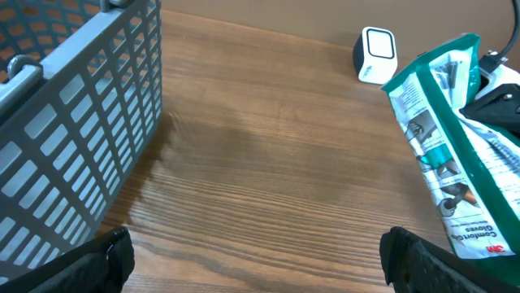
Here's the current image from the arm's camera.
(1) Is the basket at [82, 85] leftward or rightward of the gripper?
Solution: left
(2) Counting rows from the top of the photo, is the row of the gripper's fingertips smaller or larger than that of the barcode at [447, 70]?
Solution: larger
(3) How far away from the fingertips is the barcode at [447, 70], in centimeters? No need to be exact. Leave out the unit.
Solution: 33
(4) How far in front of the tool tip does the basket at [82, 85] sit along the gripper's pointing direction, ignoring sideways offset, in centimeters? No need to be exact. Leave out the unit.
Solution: 15
